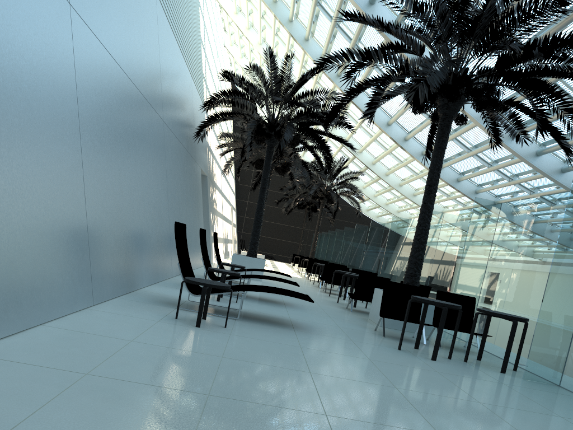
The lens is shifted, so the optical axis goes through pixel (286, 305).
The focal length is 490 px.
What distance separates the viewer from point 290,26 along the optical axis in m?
19.8

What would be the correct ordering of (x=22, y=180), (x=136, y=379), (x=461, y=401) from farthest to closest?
(x=461, y=401) → (x=22, y=180) → (x=136, y=379)

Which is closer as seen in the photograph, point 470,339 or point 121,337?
point 121,337

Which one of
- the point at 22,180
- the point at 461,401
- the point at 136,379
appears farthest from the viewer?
the point at 461,401

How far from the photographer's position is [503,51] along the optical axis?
8.00 meters

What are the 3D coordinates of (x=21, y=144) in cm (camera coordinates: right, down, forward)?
(-222, -135, 408)

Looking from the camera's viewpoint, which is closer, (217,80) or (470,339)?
(470,339)

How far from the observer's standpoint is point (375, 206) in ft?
118

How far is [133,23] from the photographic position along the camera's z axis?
7990mm

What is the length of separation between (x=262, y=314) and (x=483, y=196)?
16.8 meters

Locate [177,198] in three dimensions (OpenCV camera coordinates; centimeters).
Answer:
(-260, -256, 1165)

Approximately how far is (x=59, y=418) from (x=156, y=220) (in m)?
7.18

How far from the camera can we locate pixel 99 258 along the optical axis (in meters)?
5.94

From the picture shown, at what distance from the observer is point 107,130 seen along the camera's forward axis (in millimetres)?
6429

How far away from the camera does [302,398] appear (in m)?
3.66

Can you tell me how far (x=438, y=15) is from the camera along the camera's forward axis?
7689 mm

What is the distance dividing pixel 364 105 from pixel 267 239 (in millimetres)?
19891

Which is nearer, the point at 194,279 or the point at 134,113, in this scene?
the point at 194,279

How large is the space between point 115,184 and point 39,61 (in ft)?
7.53

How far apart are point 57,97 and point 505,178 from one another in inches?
669

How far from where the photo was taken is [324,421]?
3247mm

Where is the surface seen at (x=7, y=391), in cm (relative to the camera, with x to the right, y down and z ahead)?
(-155, 48, 272)

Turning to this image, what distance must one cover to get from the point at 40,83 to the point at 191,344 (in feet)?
9.08
